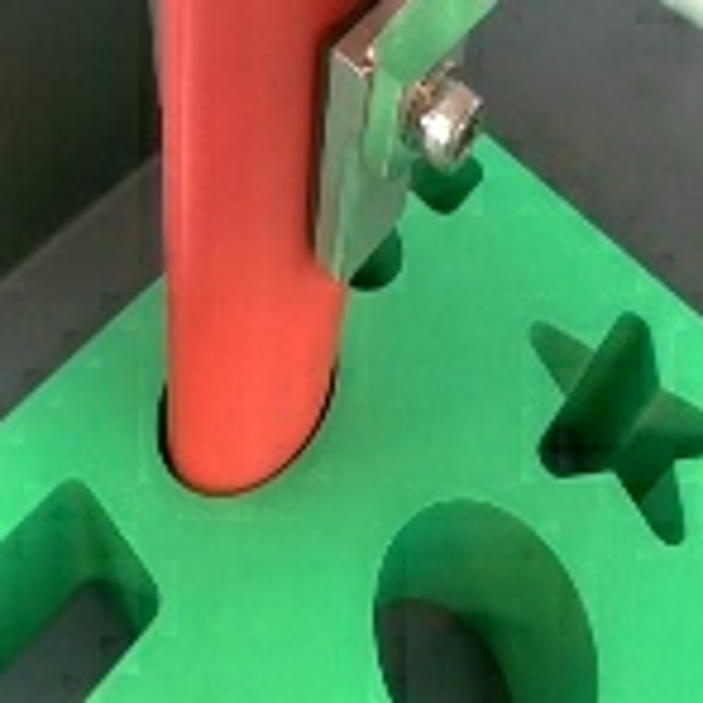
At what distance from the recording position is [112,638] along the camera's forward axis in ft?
0.691

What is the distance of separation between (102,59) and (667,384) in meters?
0.202

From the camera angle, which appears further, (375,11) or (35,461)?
(35,461)

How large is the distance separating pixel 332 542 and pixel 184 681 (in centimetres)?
4.3

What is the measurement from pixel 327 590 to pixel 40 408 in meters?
0.079

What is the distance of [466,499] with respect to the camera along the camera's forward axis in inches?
7.78

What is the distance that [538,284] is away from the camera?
0.236m

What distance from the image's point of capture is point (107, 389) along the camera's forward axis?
0.189 m

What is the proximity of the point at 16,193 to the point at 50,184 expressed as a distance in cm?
1.4

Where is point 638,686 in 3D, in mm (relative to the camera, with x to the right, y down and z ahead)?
(65, 57, 185)

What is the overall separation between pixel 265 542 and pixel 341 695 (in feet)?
0.102

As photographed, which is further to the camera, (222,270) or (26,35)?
(26,35)

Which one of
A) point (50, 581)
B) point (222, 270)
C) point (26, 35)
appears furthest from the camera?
point (26, 35)

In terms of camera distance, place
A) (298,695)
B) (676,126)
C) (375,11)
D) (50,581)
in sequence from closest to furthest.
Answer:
(375,11) < (298,695) < (50,581) < (676,126)

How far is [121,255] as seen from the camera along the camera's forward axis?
0.269 meters

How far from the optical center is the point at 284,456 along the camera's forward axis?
0.609 ft

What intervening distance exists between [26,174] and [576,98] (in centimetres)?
20.0

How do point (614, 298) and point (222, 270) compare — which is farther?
point (614, 298)

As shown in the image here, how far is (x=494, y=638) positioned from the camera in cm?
22.9

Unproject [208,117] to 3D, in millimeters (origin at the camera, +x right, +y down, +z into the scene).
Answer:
(-24, -29, 120)

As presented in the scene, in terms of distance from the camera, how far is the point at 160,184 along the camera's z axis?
288mm

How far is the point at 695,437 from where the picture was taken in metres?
0.232

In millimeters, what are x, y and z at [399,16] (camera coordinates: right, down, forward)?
(7, -38, 113)
